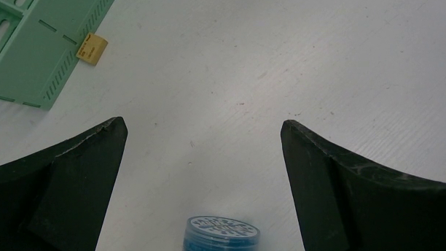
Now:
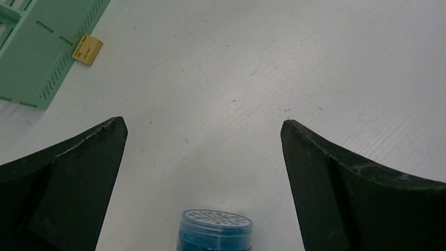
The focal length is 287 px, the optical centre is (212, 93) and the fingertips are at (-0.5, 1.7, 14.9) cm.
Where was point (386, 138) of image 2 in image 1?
[401, 146]
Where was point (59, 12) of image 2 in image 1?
[62, 11]
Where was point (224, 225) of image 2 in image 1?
[231, 236]
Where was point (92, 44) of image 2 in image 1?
[97, 42]
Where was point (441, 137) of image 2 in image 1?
out of view
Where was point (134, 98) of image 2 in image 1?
[139, 100]
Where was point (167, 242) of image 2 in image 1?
[171, 250]
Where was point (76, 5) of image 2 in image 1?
[80, 3]
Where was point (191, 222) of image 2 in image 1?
[196, 231]
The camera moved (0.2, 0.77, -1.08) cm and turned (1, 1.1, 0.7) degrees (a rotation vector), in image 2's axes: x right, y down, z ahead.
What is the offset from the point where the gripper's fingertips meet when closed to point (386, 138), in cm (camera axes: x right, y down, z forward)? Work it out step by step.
In image 1: (401, 146)
Lens distortion: small
With the camera's turn undone = (401, 146) rotated by (-1, -1.1, -0.7) degrees = (394, 148)
Parallax in y = 148 - 138 = 10 px
Pixels from centre = 148 - 93 = 55 px
Depth = (focal length × move down - pixels from centre × move ahead) / parallax = (287 × 0.77 - 55 × (-1.08)) / 10 = (220.99 - (-59.4)) / 10 = 280.39 / 10 = 28.0 cm
Right of the camera ≈ 17.2 cm
Down from the camera ≈ 4.5 cm
From the fingertips = (right, down, depth) - fingertips = (17.2, 4.5, 28.0) - (-0.5, 1.7, 14.9) = (17.7, 2.8, 13.1) cm
If I closed now, would that point be between the fingertips? no
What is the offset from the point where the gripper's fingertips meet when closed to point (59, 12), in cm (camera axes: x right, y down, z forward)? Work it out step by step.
In image 1: (62, 11)
Lens distortion: small
With the camera's turn undone = (62, 11) rotated by (-1, -1.1, -0.7) degrees = (55, 17)
Parallax in y = 17 - 12 = 5 px, too small to triangulate
Estimated depth ≈ 29.3 cm
Right of the camera ≈ -15.8 cm
Down from the camera ≈ -8.3 cm
From the fingertips = (right, down, depth) - fingertips = (-15.8, -8.3, 29.3) - (-0.5, 1.7, 14.9) = (-15.3, -10.0, 14.4) cm
If I closed now, would that point be between the fingertips? no
